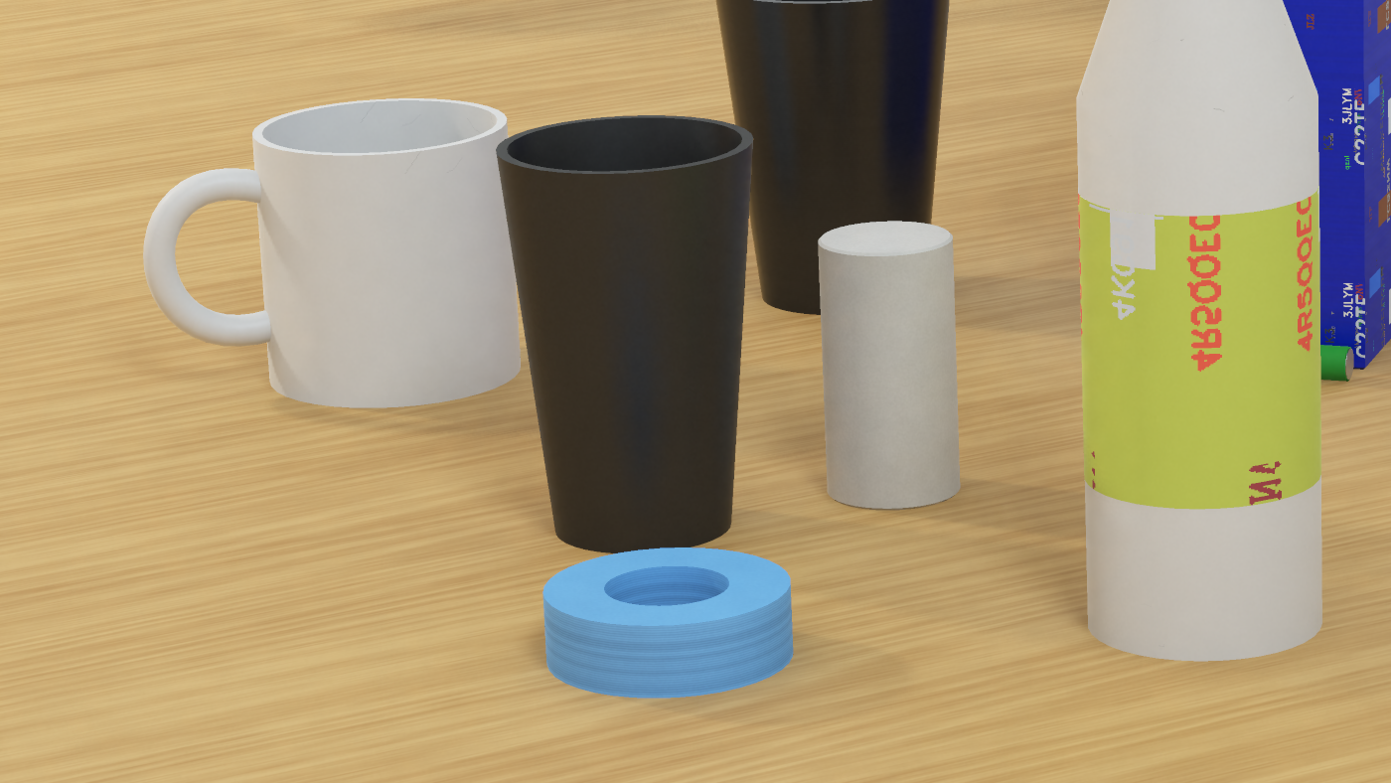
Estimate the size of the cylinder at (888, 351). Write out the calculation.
True size ≈ 8.1 cm
Edge pixels: (884, 221), (895, 509)
Size in the image = sqrt((895 - 884)^2 + (509 - 221)^2) = 288 px
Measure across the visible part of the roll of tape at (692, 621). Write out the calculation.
True size ≈ 6.2 cm
Edge pixels: (544, 629), (791, 616)
Size in the image = sqrt((791 - 544)^2 + (629 - 616)^2) = 247 px
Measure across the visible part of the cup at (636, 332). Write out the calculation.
True size ≈ 5.9 cm
Edge pixels: (525, 342), (742, 324)
Size in the image = sqrt((742 - 525)^2 + (342 - 324)^2) = 218 px
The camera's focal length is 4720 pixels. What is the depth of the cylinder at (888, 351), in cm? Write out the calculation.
Depth = focal length * true size / size in the image = 4720 * 8.1 / 288 = 132.8 cm
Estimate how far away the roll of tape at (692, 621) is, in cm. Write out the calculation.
Depth = focal length * true size / size in the image = 4720 * 6.2 / 247 = 118.5 cm
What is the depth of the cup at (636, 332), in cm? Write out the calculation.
Depth = focal length * true size / size in the image = 4720 * 5.9 / 218 = 127.7 cm
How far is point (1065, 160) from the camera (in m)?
1.717
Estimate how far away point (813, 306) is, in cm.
152.3
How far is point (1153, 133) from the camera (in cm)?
115.1
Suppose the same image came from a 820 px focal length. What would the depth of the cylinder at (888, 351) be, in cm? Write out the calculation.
Depth = focal length * true size / size in the image = 820 * 8.1 / 288 = 23.1 cm
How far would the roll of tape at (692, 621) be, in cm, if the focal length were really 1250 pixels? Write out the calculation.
Depth = focal length * true size / size in the image = 1250 * 6.2 / 247 = 31.4 cm
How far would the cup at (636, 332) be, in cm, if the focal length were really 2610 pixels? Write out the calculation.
Depth = focal length * true size / size in the image = 2610 * 5.9 / 218 = 70.6 cm
